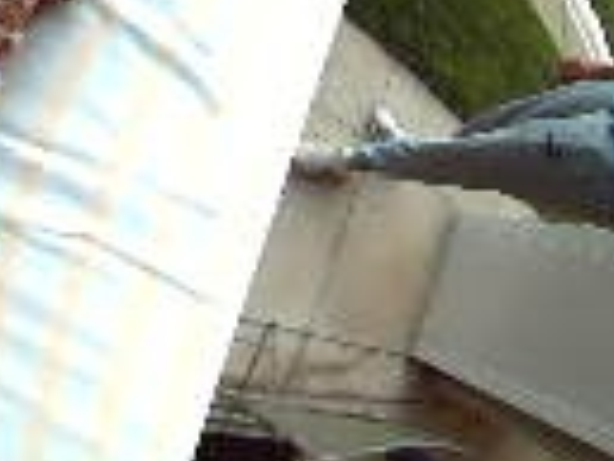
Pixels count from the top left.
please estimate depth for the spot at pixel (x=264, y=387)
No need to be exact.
Roughly 128 centimetres.
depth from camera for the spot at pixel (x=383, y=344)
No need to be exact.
I'd estimate 163 centimetres.
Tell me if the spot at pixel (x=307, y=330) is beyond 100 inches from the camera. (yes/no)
no
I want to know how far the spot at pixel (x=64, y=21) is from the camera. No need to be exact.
That's 24 centimetres.
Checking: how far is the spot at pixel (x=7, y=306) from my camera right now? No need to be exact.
It's roughly 24 centimetres from the lens.
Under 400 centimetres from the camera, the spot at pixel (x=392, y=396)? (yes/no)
yes
